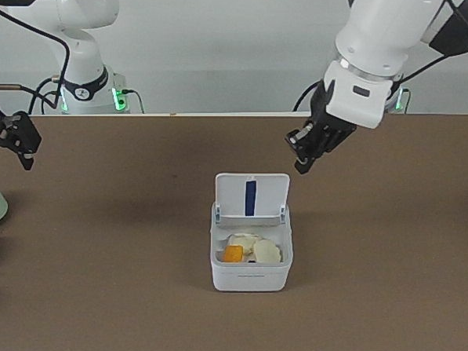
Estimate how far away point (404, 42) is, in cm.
53.1
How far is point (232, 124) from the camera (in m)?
1.234
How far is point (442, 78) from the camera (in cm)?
197.2
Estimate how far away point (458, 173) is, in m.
1.141
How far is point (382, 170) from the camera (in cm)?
114.7
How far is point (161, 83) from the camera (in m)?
1.944
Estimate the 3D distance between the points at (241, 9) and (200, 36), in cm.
18.3
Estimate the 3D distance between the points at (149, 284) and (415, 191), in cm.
63.3
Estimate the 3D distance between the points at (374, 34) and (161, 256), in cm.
63.2
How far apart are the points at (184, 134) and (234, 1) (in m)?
0.711
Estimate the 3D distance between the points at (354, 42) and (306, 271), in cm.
54.0
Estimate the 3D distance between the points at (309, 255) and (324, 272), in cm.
4.9
